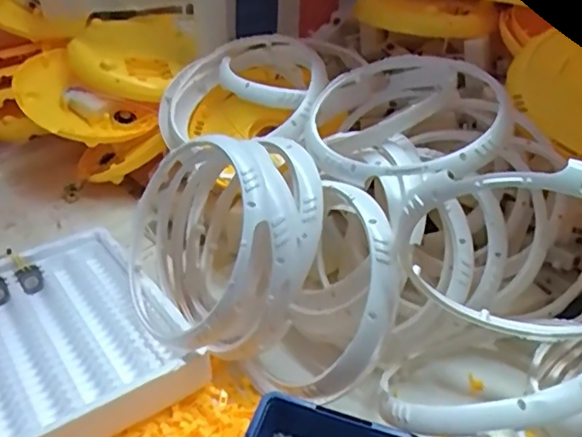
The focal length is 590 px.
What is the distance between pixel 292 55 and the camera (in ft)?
2.337

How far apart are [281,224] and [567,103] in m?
0.355

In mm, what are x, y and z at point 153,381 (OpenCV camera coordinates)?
(-107, 127, 459)

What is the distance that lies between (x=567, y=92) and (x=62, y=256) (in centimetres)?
55.8

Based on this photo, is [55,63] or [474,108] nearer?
[474,108]

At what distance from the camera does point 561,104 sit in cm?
60.9

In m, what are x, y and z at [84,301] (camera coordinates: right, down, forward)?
(-0.222, 0.089, 0.632)

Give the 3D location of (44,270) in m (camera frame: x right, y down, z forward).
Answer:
(-0.254, 0.053, 0.607)

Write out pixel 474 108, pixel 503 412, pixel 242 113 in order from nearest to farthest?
pixel 503 412
pixel 474 108
pixel 242 113

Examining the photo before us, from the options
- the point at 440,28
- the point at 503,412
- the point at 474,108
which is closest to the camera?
the point at 503,412

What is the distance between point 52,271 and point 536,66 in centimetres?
55.0

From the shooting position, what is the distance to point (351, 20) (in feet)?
2.566

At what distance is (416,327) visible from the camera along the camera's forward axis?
498 millimetres

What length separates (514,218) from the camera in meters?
0.572

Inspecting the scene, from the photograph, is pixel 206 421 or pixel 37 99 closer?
pixel 206 421

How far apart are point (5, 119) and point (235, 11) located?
1.243 feet

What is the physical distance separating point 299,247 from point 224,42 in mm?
393

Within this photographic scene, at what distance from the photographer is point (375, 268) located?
1.402 feet

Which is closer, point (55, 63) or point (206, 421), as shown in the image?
point (206, 421)

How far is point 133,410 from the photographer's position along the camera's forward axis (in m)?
0.458

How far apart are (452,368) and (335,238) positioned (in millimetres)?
182

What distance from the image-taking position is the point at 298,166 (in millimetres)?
496

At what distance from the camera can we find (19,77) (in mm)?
749
